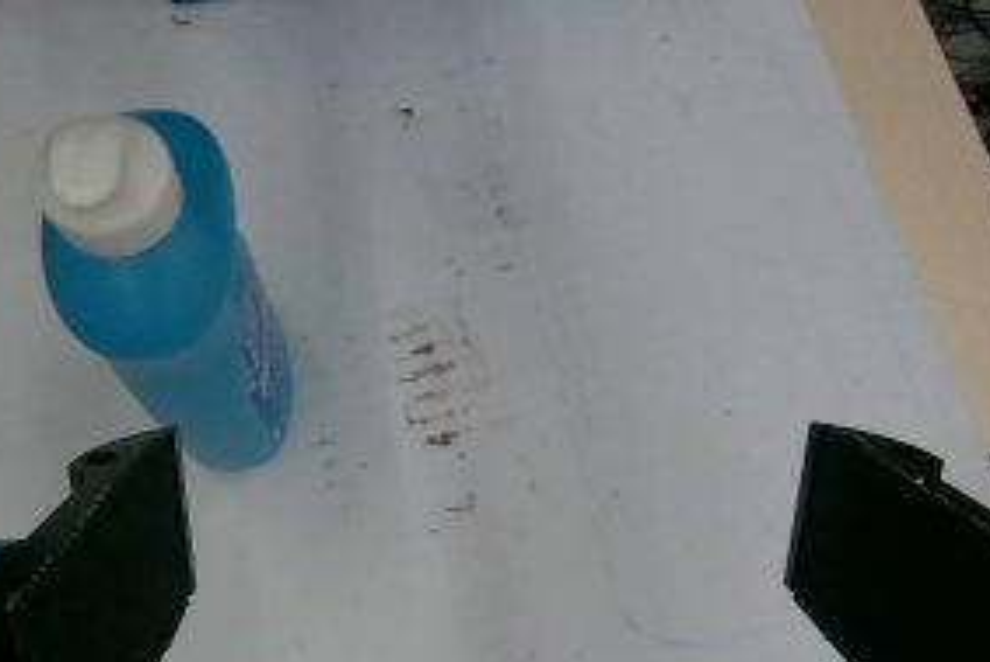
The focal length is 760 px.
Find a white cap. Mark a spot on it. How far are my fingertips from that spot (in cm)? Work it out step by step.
Where the fingertips would meet: at (468, 463), depth ~ 11.2 cm
White cap: at (106, 173), depth ~ 16.9 cm
Forward = object depth - fingertip depth = 16.9 - 11.2 = 5.7 cm
Right of the fingertips ~ -7.6 cm
Down from the fingertips ~ -6.1 cm
Total distance = sqrt(forward**2 + right**2 + down**2) = sqrt(5.7**2 + (-7.6)**2 + (-6.1)**2) = 11.3 cm
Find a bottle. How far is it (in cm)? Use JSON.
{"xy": [148, 267], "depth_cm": 19.4}
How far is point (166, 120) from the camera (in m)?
0.22
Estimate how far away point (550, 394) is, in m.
0.37
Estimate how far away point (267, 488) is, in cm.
35.3
